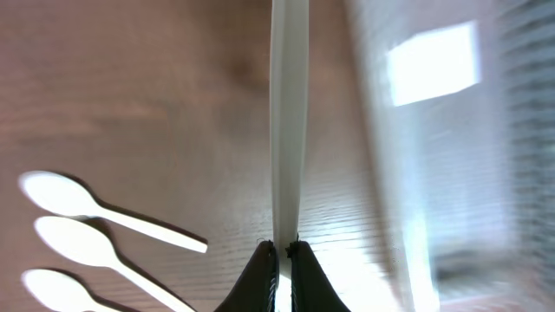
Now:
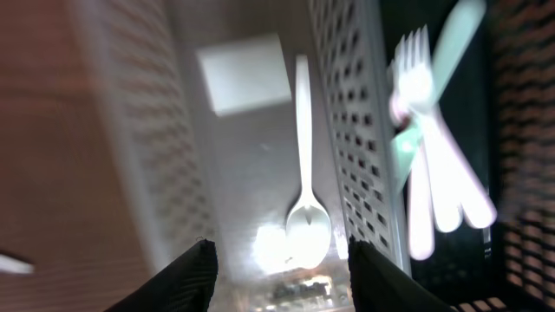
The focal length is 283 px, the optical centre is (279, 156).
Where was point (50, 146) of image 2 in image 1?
[227, 132]
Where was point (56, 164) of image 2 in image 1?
[231, 149]
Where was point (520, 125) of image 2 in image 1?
out of view
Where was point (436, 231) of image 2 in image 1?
out of view
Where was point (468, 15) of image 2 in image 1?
out of view
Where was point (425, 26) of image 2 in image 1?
out of view
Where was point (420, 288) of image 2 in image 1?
on the gripper
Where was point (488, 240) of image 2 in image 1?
out of view
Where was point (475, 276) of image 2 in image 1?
out of view
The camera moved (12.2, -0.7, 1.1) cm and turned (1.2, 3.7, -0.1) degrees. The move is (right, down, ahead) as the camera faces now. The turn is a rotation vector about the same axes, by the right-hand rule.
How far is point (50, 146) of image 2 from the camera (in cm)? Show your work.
Same point in image 1: (227, 132)
Lens distortion: small
Corrected for the turn = (227, 132) rotated by (-1.2, -3.7, 0.1) degrees = (208, 138)
Shift in x = 208 - 50 = 158 px
Pixels from centre = 208 - 279 = -71 px
Depth = (focal length * move right - pixels from centre * move ahead) / shift = (283 * 12.2 - (-71) * 1.1) / 158 = (3452.6 - (-78.1)) / 158 = 3530.7 / 158 = 22.3 cm
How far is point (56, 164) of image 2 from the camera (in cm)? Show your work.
Same point in image 1: (231, 149)
Lens distortion: small
Corrected for the turn = (231, 149) rotated by (-1.2, -3.7, 0.1) degrees = (212, 155)
Shift in x = 212 - 56 = 156 px
Pixels from centre = 212 - 279 = -67 px
Depth = (focal length * move right - pixels from centre * move ahead) / shift = (283 * 12.2 - (-67) * 1.1) / 156 = (3452.6 - (-73.7)) / 156 = 3526.3 / 156 = 22.6 cm
